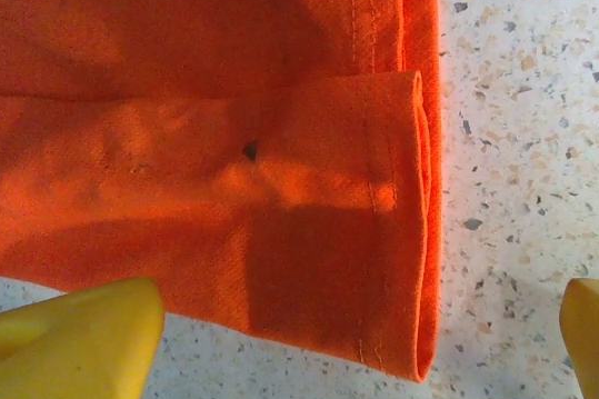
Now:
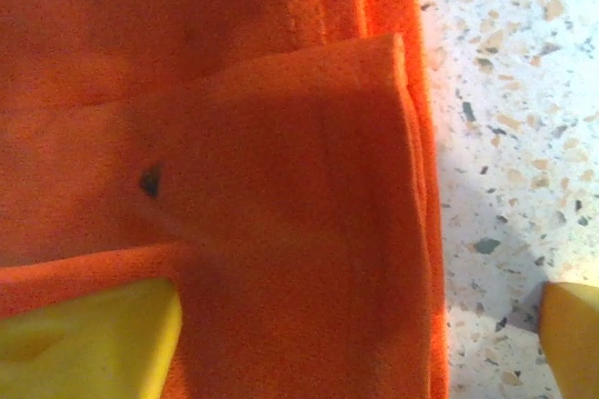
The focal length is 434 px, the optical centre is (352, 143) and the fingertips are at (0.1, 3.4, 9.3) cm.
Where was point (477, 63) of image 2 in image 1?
[474, 95]
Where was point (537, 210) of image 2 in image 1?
[509, 201]
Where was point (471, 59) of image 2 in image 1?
[471, 91]
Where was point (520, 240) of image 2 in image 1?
[497, 222]
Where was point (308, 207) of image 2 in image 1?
[350, 182]
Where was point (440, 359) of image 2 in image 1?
[432, 307]
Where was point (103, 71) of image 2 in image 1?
[226, 79]
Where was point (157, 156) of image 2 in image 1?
[256, 135]
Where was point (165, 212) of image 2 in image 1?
[256, 177]
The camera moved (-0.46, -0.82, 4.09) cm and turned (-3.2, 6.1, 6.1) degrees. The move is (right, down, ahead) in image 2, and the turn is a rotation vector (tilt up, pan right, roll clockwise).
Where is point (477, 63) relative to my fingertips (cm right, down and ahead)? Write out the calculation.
Same point in image 1: (474, 95)
Lens distortion: small
Without the rotation = (474, 95) rotated by (3.2, -6.1, -6.1) degrees = (419, 62)
Shift in x = 419 - 477 = -58 px
Pixels from centre = 419 - 352 = 67 px
Depth = (focal length · move right - pixels from centre · move ahead) / shift = (434 · (-0.46) - 67 · 4.09) / (-58) = (-199.64 - 274.03) / (-58) = -473.67 / (-58) = 8.2 cm
Right of the camera = (x - centre x) · depth / focal length = (477 - 352) · 8.2 / 434 = 2.4 cm
Down from the camera = (y - centre y) · depth / focal length = (63 - 143) · 8.2 / 434 = -1.5 cm
Offset = (right, down, depth) - fingertips = (2.4, -1.5, 8.2) - (0.1, 3.4, 9.3) = (2.3, -4.9, -1.1) cm
Would the fingertips close on that exact spot? no
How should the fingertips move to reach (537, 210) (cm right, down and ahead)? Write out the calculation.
Same point in image 1: (509, 201)
Lens distortion: small
Without the rotation = (509, 201) rotated by (3.2, -6.1, -6.1) degrees = (462, 161)
Shift in x = 462 - 537 = -75 px
Pixels from centre = 462 - 352 = 110 px
Depth = (focal length · move right - pixels from centre · move ahead) / shift = (434 · (-0.46) - 110 · 4.09) / (-75) = (-199.64 - 449.9) / (-75) = -649.54 / (-75) = 8.7 cm
Right of the camera = (x - centre x) · depth / focal length = (537 - 352) · 8.7 / 434 = 3.7 cm
Down from the camera = (y - centre y) · depth / focal length = (210 - 143) · 8.7 / 434 = 1.3 cm
Offset = (right, down, depth) - fingertips = (3.7, 1.3, 8.7) - (0.1, 3.4, 9.3) = (3.6, -2.1, -0.6) cm
Would the fingertips close on that exact spot? no
